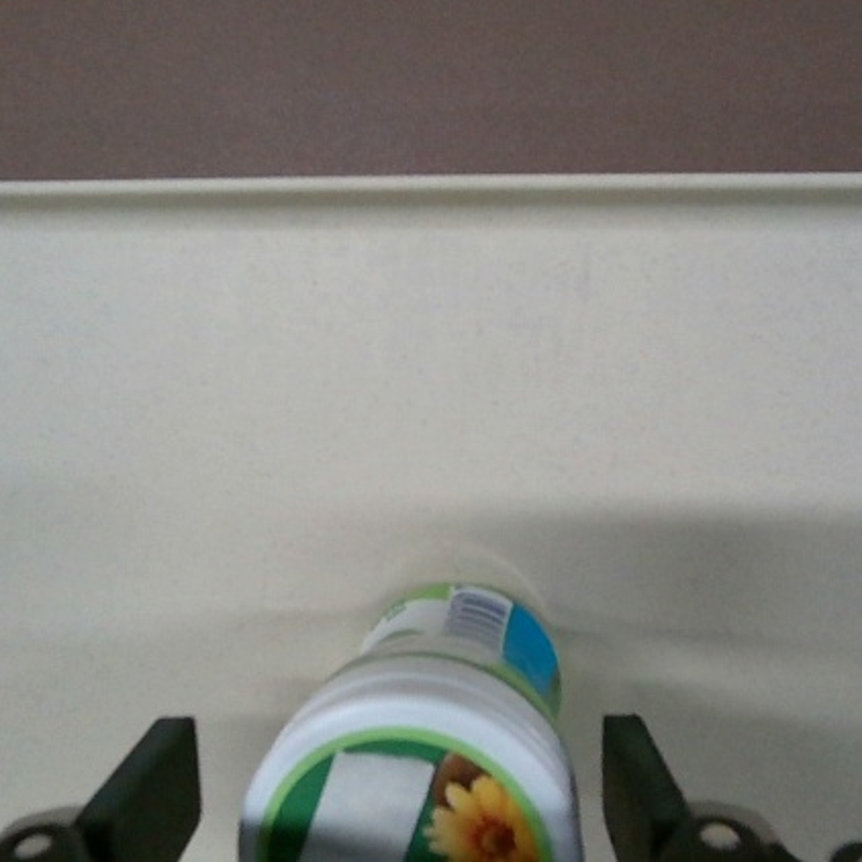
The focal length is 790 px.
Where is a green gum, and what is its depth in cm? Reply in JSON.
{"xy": [413, 828], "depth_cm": 11.8}
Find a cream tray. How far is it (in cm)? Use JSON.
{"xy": [99, 378], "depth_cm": 20.6}
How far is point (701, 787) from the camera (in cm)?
19.8
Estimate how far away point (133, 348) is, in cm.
20.4
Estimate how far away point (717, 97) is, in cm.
18.6
